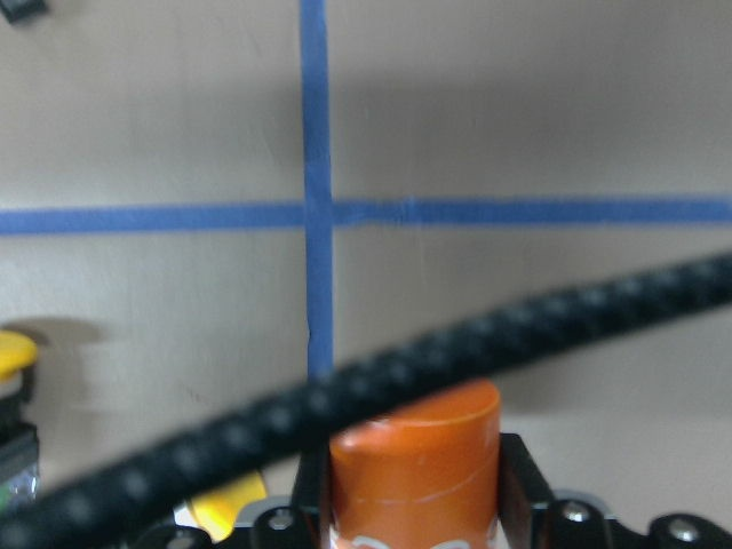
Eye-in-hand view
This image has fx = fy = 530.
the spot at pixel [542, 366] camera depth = 0.200 m
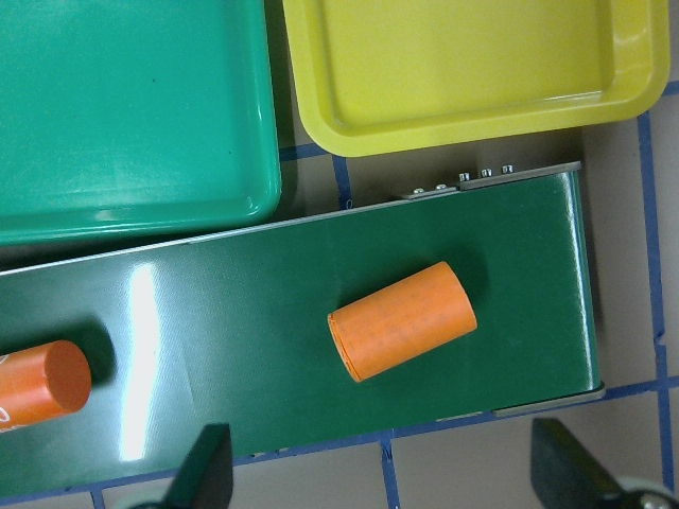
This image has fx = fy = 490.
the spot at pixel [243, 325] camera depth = 0.320 m
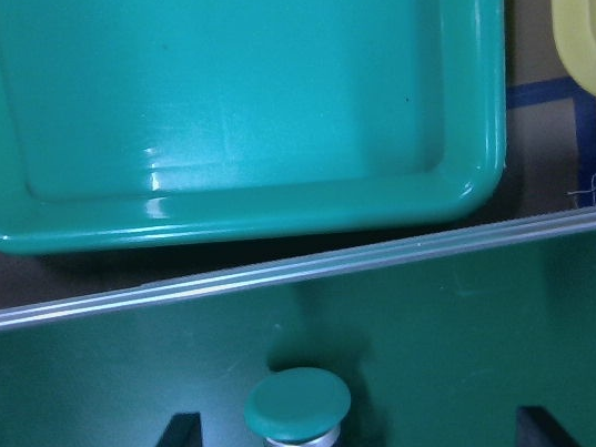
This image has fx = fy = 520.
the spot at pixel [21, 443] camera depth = 0.220 m
